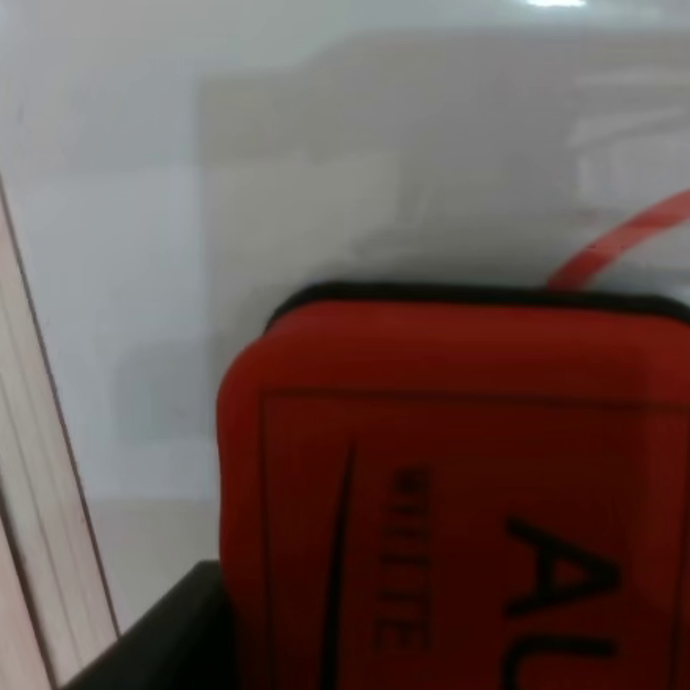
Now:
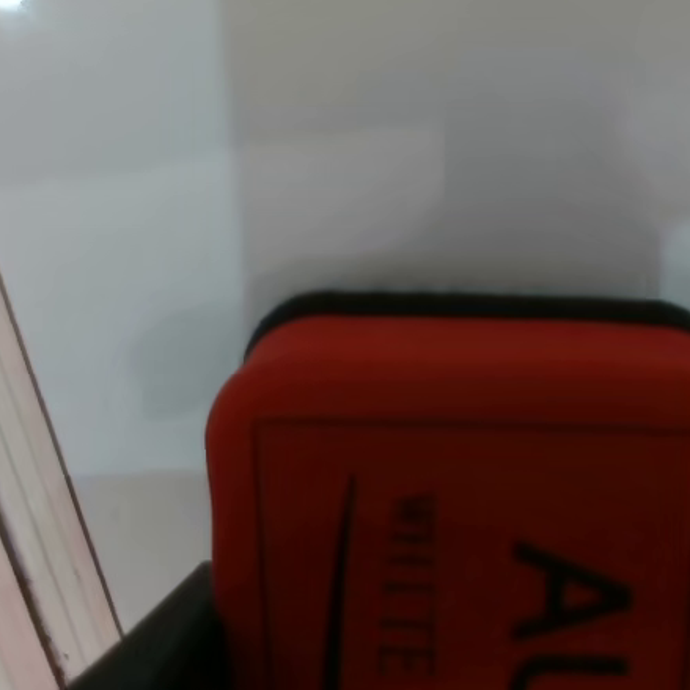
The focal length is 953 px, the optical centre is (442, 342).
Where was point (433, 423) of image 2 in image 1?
moved
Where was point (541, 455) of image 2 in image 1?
moved
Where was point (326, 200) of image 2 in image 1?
out of view
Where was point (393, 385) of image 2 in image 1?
moved
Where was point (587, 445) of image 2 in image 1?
moved
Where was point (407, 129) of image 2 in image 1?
out of view
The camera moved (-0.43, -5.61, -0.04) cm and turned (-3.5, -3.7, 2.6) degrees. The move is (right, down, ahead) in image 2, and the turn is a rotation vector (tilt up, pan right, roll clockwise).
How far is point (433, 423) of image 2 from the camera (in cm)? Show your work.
Match in image 1: it moved, so can't triangulate
Depth ≈ 9.0 cm
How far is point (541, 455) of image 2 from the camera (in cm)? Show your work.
Match in image 1: it moved, so can't triangulate
Depth ≈ 9.1 cm
